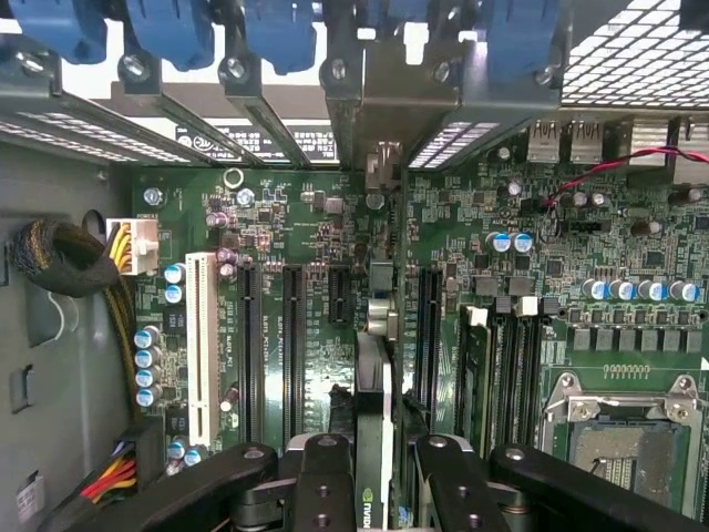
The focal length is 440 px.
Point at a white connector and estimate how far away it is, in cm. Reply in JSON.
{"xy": [203, 318], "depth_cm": 19.0}
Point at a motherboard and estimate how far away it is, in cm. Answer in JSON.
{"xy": [550, 333], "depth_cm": 20.2}
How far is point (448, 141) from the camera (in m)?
0.126
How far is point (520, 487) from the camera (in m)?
0.093
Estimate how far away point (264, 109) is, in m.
0.099
